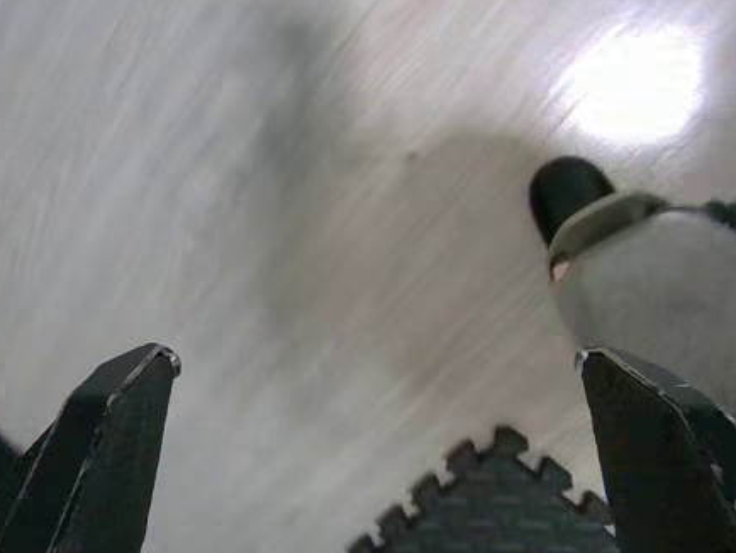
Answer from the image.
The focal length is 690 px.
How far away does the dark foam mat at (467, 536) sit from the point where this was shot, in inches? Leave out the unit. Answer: 28.9
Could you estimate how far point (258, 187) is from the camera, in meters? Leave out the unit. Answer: 0.637
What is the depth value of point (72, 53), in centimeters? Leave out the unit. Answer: 64.4
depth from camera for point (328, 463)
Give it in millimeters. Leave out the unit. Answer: 706
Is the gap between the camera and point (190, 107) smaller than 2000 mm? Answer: yes
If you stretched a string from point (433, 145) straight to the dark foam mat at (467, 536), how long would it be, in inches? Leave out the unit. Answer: 16.4
